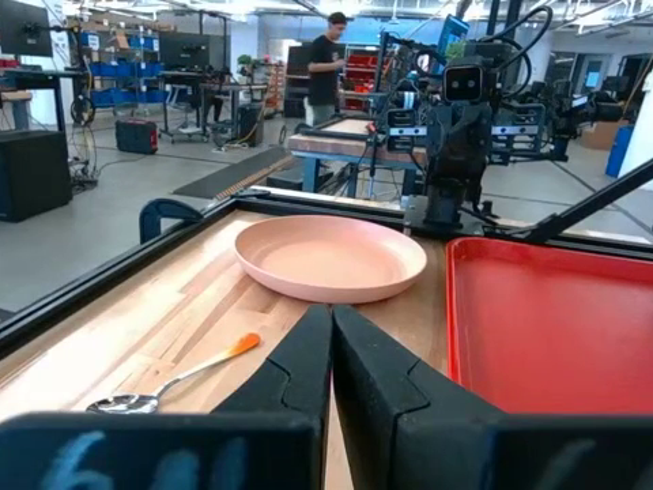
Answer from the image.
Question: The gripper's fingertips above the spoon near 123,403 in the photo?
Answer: Yes.

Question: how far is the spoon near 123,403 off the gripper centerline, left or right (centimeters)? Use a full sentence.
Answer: To line the gripper up with the spoon near 123,403, it needs to move 14.6 cm left.

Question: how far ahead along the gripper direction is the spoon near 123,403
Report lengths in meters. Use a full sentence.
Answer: Along the gripper's pointing direction, the spoon near 123,403 lies ahead of the fingertips by 0.186 m.

